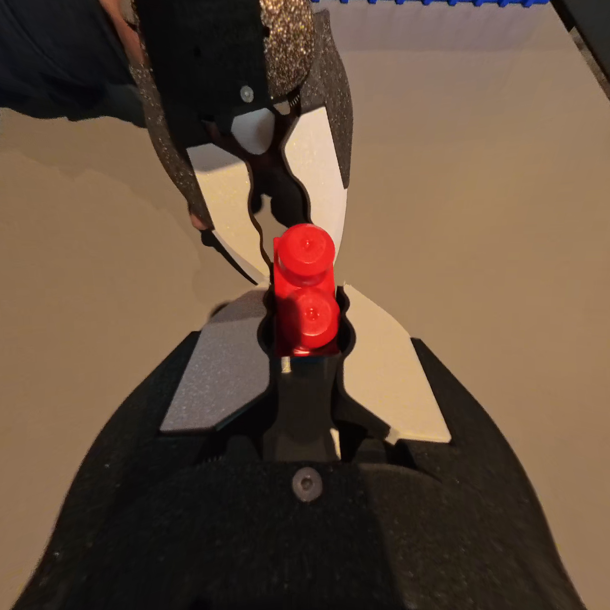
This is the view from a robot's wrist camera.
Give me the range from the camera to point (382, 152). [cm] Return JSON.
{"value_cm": 23.1}
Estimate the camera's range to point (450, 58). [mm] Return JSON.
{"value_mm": 271}
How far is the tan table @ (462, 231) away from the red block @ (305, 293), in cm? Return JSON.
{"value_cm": 17.8}
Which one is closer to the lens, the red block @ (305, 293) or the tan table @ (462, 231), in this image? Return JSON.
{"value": "red block"}
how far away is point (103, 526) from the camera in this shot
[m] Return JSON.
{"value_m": 0.047}
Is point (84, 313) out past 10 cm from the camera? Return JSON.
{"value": true}
